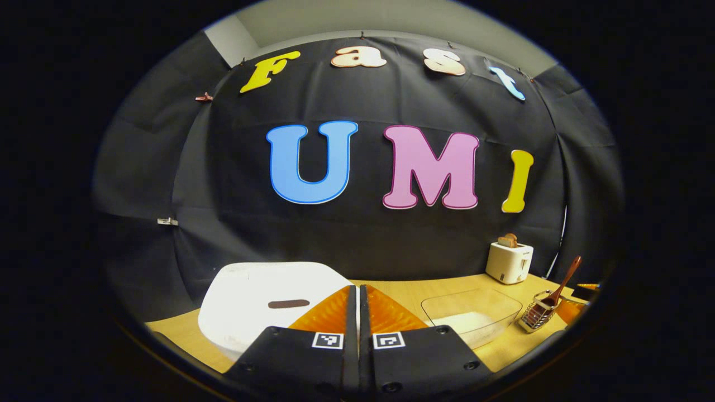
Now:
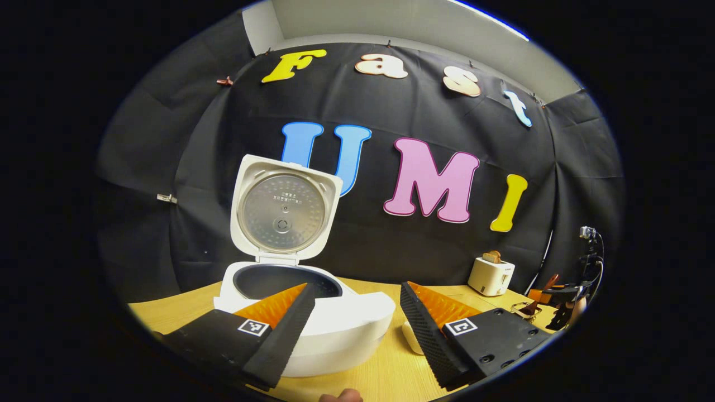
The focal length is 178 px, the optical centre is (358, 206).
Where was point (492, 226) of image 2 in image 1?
[504, 208]
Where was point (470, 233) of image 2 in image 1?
[480, 218]
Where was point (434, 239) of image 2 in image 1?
[442, 229]
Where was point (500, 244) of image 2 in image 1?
[515, 226]
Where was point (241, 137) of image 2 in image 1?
[229, 151]
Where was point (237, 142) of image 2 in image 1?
[226, 156]
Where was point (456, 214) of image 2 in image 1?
[462, 199]
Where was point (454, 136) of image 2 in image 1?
[447, 117]
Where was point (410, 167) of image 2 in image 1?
[405, 155]
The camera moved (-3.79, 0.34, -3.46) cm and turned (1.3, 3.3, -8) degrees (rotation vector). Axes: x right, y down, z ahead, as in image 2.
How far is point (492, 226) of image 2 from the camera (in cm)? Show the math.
Match in image 1: (504, 208)
Lens distortion: too large to triangulate
Depth by eye ≈ 58.5 cm
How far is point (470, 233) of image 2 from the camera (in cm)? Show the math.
Match in image 1: (480, 218)
Lens distortion: too large to triangulate
Depth by eye ≈ 61.1 cm
